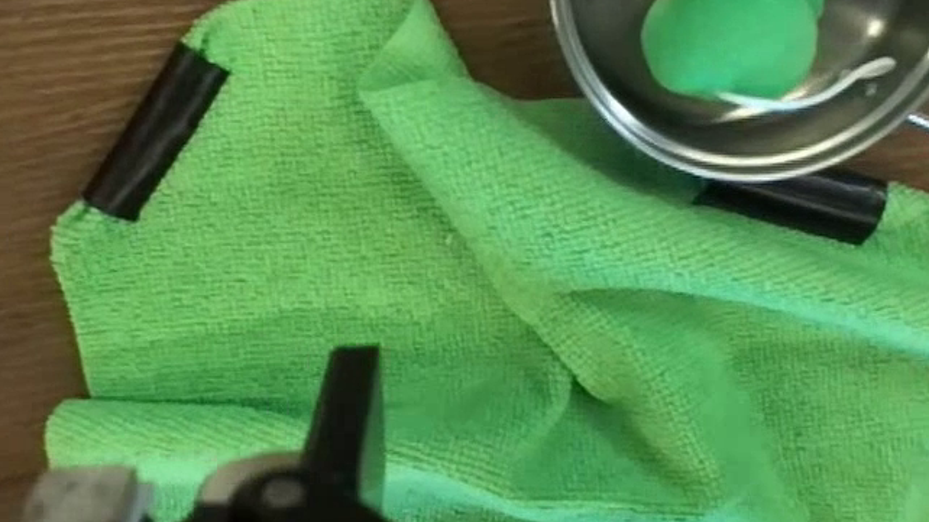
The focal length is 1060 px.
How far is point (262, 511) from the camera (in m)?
0.110
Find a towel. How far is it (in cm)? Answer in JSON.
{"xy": [672, 368], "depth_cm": 30.1}
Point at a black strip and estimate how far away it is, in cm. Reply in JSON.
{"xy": [188, 81], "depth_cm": 27.3}
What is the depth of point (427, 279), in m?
0.301
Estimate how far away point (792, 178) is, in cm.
28.9
